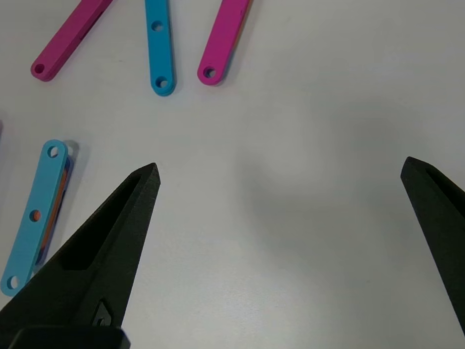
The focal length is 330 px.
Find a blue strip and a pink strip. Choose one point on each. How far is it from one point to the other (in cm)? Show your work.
Blue strip: pixel (26, 248), depth ≈ 23.7 cm
Pink strip: pixel (236, 15), depth ≈ 24.8 cm
Offset in the image plane ≈ 23.5 cm
Depth offset = 24.8 - 23.7 = 1.1 cm
Total distance = sqrt(offset in the image plane^2 + depth offset^2) = sqrt(23.5^2 + 1.1^2) = 23.5 cm
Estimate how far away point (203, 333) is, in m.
0.222
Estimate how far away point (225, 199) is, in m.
0.238
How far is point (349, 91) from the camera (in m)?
0.241
